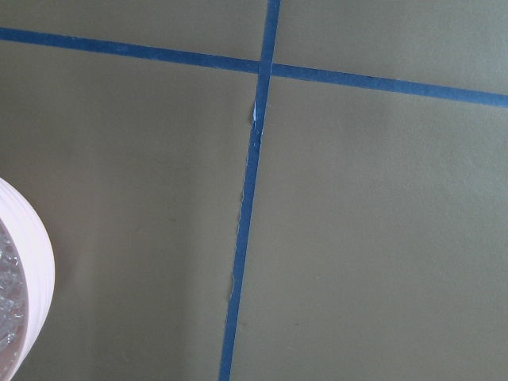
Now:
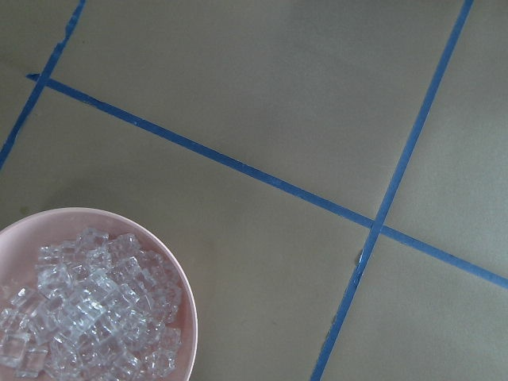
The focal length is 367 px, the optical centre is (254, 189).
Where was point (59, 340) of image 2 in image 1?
out of view
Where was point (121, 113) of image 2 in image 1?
out of view
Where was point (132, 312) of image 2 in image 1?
out of view
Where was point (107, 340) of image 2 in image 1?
out of view
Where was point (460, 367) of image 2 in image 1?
[408, 209]
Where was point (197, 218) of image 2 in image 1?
[41, 124]
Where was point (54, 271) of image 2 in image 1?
out of view
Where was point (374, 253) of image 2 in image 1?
[270, 103]
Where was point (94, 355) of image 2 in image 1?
out of view
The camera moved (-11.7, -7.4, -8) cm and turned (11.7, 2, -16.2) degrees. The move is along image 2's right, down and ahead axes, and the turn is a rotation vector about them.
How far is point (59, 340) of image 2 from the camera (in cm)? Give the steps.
In image 1: out of view, so can't triangulate
Estimated depth ~ 33.9 cm
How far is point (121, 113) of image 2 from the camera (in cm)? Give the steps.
In image 1: out of view, so can't triangulate
Estimated depth ~ 40.6 cm
